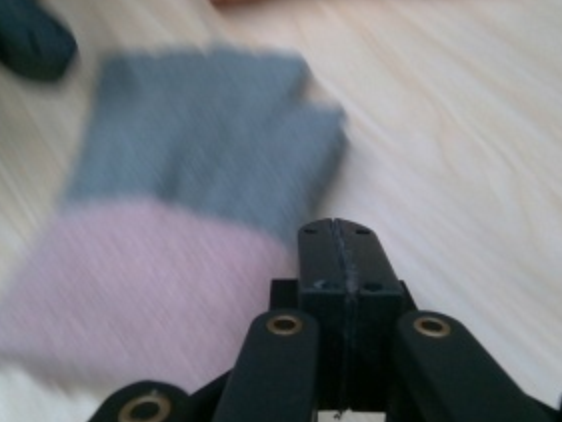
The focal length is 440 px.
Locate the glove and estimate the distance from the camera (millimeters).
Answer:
(187, 183), 172 millimeters

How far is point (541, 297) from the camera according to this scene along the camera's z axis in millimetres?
150

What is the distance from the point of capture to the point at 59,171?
0.633ft

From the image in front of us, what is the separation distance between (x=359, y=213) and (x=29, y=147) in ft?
0.500

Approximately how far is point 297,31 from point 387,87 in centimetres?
5.9

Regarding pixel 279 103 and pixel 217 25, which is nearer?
pixel 279 103

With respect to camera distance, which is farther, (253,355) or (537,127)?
(537,127)

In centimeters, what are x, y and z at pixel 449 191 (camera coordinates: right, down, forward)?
(6.8, -0.8, 17.4)

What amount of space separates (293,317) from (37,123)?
190 millimetres

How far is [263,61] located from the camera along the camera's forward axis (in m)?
0.209

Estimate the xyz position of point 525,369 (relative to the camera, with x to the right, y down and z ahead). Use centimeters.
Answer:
(8.0, 5.2, 13.9)

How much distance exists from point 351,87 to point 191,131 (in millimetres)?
78

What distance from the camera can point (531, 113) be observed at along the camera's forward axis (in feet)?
0.623

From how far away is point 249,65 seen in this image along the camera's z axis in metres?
0.208

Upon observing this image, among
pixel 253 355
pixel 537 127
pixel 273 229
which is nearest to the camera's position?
pixel 253 355

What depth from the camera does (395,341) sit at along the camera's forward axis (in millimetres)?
70

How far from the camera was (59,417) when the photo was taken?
14.2 centimetres

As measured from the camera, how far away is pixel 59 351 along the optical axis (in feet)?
0.472
